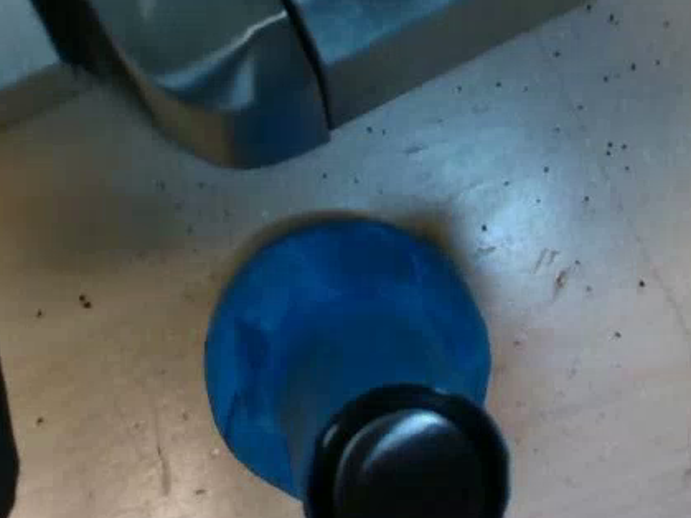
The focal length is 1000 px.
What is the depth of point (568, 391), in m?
0.19
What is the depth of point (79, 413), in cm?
17.9
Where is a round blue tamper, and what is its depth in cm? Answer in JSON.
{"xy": [352, 362], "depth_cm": 13.2}
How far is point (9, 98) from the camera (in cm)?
13.9
